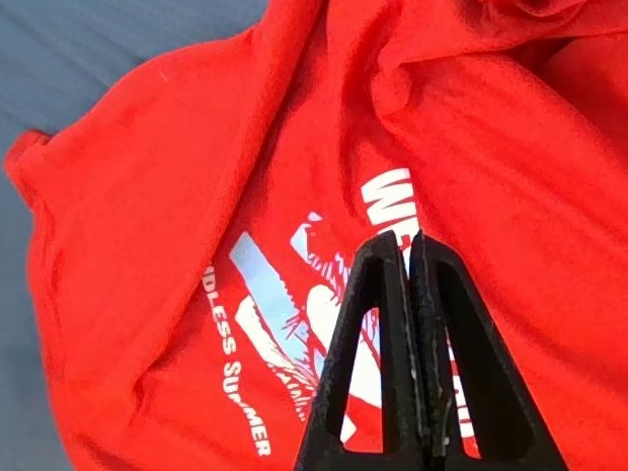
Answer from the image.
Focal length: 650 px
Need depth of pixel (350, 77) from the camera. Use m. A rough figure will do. Close to 0.29 meters.
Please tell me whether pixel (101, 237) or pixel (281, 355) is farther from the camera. Pixel (101, 237).
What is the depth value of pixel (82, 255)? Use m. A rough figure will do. I'd estimate 0.48 meters.
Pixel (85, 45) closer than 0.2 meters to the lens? No
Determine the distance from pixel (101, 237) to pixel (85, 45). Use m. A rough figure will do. 0.13 meters or so.
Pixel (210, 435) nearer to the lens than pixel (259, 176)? No
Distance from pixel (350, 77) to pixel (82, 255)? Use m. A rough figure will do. Around 0.27 meters.
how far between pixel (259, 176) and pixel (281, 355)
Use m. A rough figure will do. Roughly 0.10 meters.
